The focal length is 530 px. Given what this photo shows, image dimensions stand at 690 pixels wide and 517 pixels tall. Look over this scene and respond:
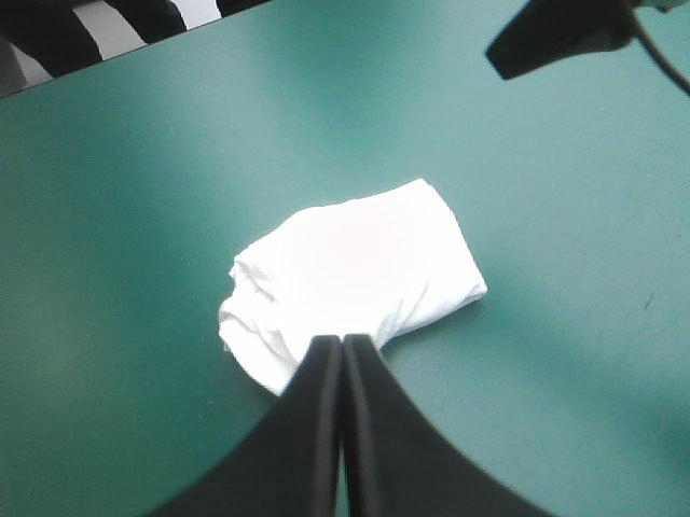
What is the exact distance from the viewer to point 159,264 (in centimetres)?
50.2

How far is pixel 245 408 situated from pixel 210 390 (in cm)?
3.4

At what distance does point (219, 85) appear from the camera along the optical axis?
599 mm

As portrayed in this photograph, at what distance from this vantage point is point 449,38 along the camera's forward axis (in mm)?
612

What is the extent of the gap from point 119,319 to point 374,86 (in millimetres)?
351

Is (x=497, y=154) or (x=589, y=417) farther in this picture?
(x=497, y=154)

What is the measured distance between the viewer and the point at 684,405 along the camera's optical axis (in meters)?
0.420

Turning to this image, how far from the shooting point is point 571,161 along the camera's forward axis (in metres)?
0.529

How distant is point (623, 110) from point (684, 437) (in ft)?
1.042

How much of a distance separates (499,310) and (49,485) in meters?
0.389

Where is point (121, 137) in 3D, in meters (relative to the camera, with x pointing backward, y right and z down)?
(-0.573, -0.234, -0.101)

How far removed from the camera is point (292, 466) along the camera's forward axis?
6.9 centimetres

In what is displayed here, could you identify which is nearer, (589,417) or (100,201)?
(589,417)

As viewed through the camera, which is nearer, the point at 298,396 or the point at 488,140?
the point at 298,396

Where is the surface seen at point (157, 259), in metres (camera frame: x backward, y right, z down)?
(-0.504, -0.172, 0.026)

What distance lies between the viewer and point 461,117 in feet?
1.838

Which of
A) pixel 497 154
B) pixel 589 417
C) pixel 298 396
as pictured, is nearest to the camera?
pixel 298 396

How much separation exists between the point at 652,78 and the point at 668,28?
0.260 feet

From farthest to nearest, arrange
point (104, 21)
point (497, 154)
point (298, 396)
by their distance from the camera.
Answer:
point (104, 21) > point (497, 154) > point (298, 396)

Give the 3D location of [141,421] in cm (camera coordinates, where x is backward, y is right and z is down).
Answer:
(-43.7, -16.2, 15.5)

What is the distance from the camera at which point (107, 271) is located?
1.643 feet

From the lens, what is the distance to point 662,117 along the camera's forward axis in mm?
546

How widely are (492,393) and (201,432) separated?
0.236 meters
